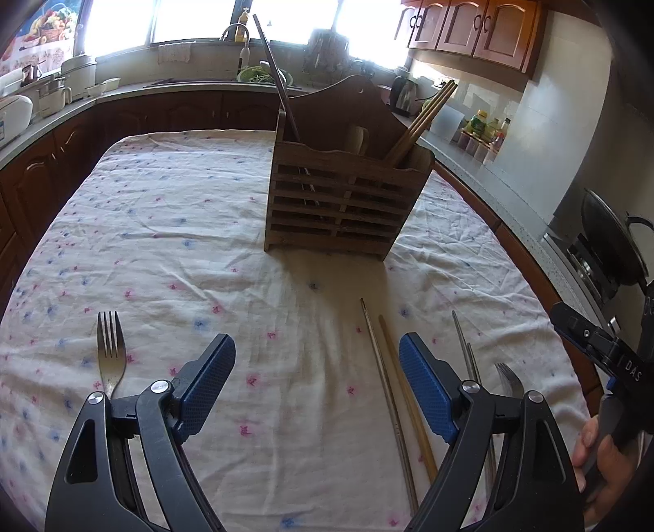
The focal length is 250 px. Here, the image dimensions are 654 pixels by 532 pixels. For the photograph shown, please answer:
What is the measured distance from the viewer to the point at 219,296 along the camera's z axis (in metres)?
0.206

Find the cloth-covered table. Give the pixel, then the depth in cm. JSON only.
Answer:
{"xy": [163, 225], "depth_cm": 24.8}

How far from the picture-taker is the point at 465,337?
9.21 inches

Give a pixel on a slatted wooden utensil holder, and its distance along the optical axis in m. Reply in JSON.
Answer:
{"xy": [343, 196], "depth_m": 0.224}

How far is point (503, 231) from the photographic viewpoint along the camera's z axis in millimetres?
472

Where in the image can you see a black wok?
(613,242)

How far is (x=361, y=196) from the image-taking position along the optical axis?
0.747ft

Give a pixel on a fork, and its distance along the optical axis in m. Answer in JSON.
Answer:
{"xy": [110, 351], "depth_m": 0.140}

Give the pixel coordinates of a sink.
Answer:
(198,81)

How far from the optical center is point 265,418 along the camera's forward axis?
0.483 ft

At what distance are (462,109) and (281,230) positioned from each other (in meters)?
1.490

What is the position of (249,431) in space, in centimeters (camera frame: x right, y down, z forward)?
(-4.3, 10.7, 13.8)

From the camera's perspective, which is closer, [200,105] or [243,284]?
[243,284]

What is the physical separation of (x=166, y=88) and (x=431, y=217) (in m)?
1.198

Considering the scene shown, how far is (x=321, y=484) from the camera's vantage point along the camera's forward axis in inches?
4.73

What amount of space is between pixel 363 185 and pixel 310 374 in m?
0.166

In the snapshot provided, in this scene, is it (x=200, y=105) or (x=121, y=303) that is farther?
(x=200, y=105)

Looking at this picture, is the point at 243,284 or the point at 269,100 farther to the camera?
the point at 269,100

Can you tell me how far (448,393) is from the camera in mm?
68

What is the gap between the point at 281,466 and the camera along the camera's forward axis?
0.410 feet

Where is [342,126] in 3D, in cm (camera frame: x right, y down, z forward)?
(2.9, -14.4, 22.7)

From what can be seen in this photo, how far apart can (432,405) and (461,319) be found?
0.218m
